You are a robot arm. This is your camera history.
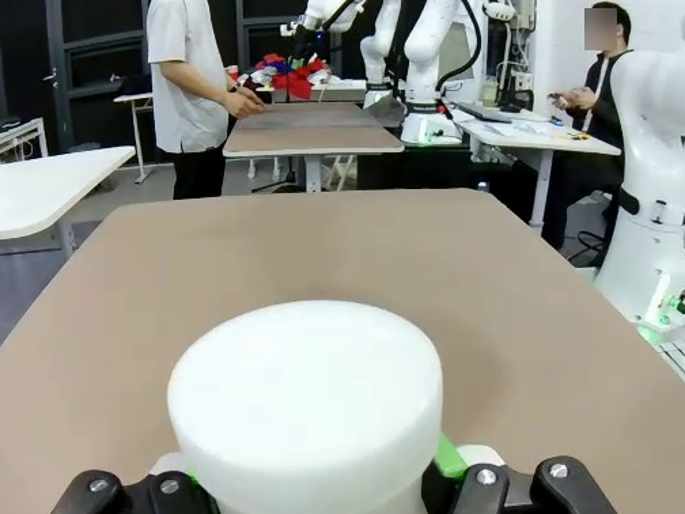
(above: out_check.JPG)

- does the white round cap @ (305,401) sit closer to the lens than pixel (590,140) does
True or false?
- True.
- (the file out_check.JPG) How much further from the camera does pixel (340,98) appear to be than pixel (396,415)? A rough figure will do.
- Approximately 3.19 m.
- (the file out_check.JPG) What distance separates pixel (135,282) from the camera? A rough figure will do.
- Approximately 0.48 m.
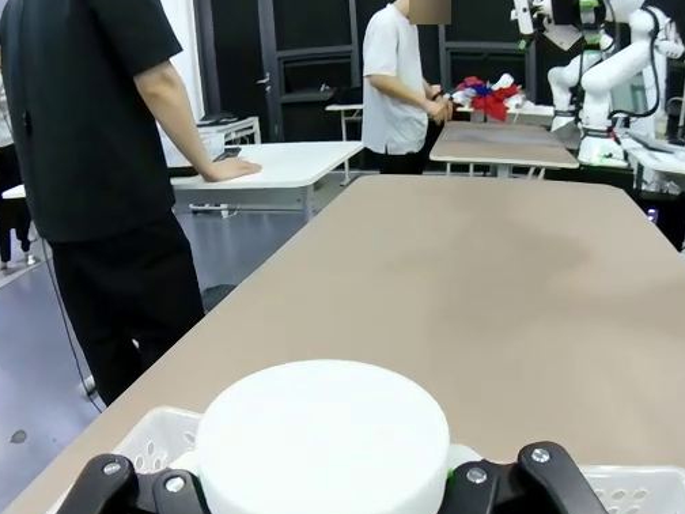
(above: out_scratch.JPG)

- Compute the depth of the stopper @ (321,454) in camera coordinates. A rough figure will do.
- Approximately 0.09 m.
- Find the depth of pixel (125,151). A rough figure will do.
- Approximately 1.00 m.
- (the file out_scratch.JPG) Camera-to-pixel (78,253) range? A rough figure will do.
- Approximately 1.09 m.
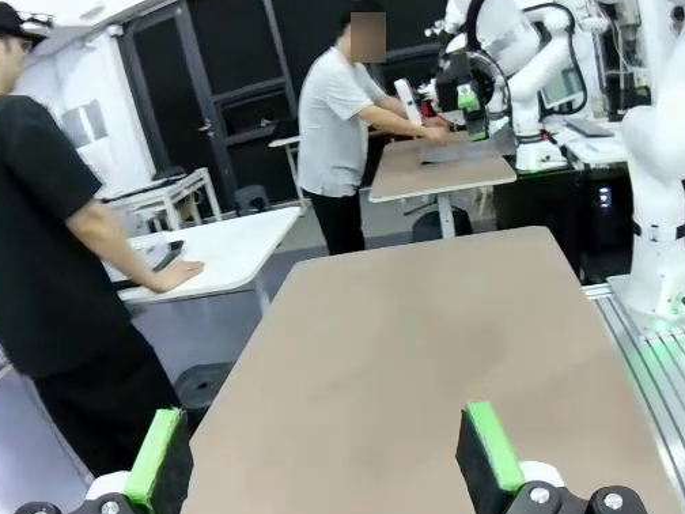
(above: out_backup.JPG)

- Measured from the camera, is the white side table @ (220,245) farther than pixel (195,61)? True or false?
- False.
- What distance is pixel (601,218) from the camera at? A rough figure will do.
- Approximately 2.59 m.
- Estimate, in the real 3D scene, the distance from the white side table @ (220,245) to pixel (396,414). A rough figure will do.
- Approximately 1.01 m.
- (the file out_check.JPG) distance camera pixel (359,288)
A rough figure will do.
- Approximately 0.47 m.
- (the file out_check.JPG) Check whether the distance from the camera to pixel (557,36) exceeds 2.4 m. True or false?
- True.
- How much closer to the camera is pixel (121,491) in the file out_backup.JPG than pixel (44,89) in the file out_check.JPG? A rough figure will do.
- 4.01 m.
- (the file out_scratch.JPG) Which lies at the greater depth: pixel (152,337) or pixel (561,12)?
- Pixel (152,337).
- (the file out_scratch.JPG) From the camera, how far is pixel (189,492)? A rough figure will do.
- Approximately 0.09 m.
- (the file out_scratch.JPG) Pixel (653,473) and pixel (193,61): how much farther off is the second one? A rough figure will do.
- Approximately 5.08 m.
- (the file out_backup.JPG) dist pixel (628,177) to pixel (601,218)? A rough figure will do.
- Approximately 0.29 m.
